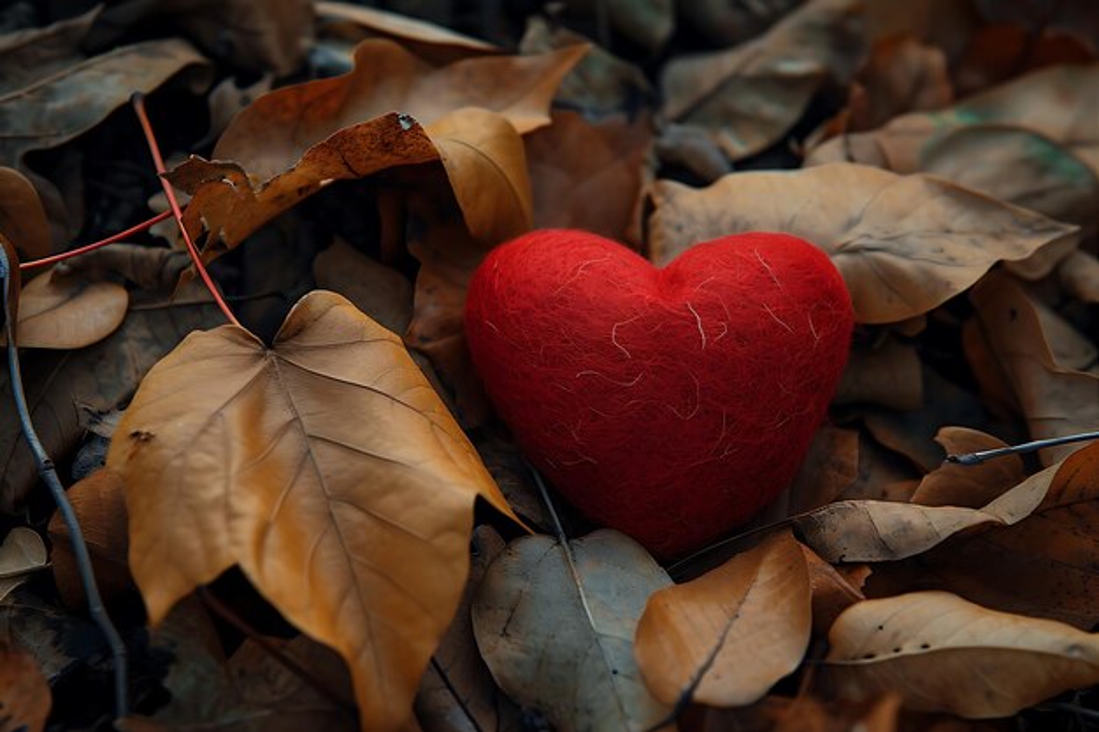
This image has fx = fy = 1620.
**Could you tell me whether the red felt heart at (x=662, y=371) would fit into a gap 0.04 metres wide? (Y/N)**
N

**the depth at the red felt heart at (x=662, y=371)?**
I'd estimate 28.0 centimetres.

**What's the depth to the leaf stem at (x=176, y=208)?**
Depth: 29.9 centimetres.

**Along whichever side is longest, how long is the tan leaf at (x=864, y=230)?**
Approximately 8.0 centimetres.

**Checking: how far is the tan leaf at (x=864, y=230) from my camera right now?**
Depth: 31.3 centimetres.

